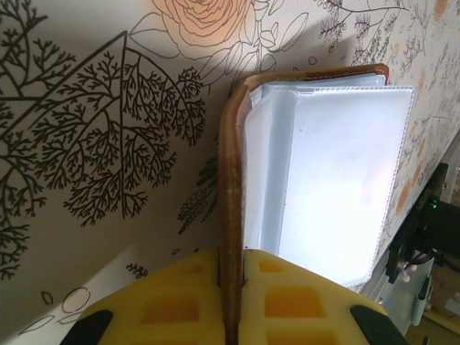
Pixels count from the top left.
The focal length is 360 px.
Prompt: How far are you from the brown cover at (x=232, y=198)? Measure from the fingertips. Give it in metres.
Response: 0.028 m.

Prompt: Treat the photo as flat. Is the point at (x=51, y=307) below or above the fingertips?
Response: Below.

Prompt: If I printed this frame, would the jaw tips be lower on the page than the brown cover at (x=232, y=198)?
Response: Yes.

